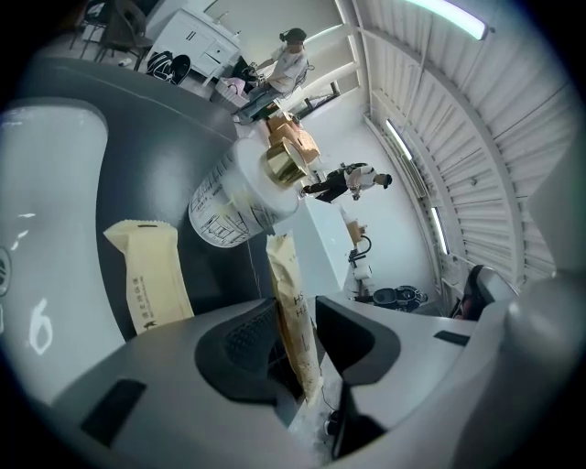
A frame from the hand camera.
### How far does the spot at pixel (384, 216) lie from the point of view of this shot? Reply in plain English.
The spot at pixel (384, 216) sits about 3.80 m away.

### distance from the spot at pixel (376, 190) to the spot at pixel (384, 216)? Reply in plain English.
That's roughly 0.82 m.

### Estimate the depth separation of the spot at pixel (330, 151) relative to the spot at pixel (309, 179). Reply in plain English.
Just about 0.62 m.

